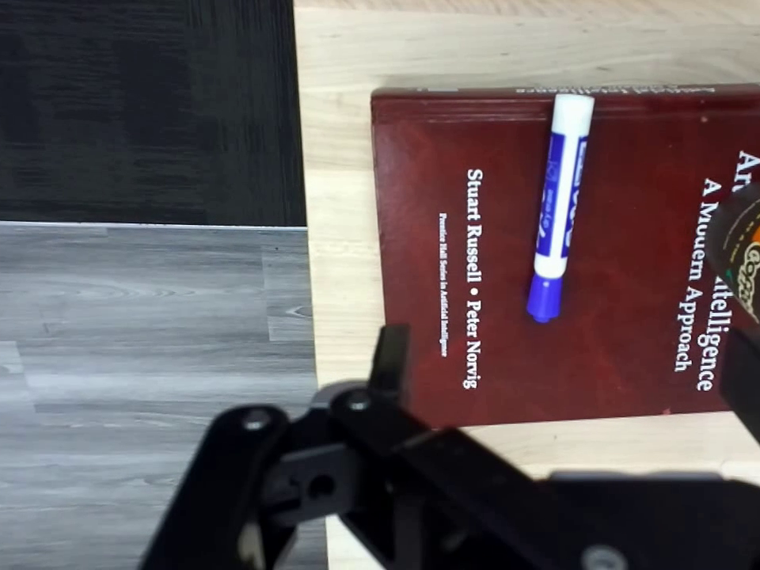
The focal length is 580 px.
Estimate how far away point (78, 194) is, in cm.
116.1
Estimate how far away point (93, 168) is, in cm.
114.2
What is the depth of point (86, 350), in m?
1.299
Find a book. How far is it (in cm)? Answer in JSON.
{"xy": [630, 266], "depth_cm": 32.8}
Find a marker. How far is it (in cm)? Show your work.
Pixel: (560, 207)
Edges: (544, 322), (575, 94)
Span in pixels = sqrt((575 - 544)^2 + (322 - 94)^2) = 230 px
True span ≈ 12.0 cm
Distance from the camera = focal length * true span / span in pixels = 580 * 12.0 / 230 = 30.3 cm
